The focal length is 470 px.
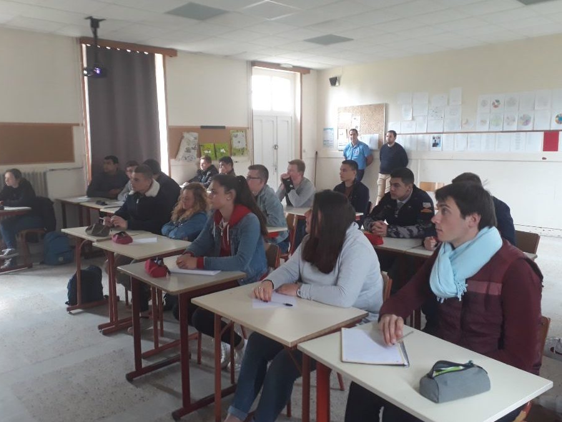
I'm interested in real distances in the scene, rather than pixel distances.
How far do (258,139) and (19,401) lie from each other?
7003 millimetres

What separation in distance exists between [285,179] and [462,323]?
151 inches

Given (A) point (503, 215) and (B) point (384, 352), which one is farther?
(A) point (503, 215)

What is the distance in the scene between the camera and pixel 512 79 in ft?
24.0

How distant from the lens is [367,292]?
2.20 m

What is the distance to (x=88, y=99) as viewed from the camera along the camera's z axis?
6598 millimetres

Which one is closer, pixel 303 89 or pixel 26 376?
pixel 26 376

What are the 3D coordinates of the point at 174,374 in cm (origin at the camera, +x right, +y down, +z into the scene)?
(-67, 102, 296)

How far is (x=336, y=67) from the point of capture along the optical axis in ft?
31.4

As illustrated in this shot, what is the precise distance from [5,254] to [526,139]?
24.2ft

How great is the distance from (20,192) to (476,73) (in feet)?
22.8

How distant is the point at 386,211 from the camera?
3989 mm

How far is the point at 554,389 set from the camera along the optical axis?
275cm

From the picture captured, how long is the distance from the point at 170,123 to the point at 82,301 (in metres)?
4.14

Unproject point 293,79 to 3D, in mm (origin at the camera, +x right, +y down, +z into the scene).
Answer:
(261, -2697, 9716)

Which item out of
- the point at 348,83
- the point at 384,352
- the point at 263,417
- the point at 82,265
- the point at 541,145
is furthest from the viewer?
the point at 348,83

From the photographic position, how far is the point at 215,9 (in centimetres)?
532

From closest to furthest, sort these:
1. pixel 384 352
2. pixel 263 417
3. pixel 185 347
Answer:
1. pixel 384 352
2. pixel 263 417
3. pixel 185 347

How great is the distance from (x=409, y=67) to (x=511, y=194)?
2.83 metres

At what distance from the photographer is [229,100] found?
845 centimetres

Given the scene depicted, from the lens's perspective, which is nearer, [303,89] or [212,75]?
[212,75]

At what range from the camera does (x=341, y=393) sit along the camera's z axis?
271 cm

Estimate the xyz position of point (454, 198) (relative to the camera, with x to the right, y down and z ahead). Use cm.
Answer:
(66, -5, 182)
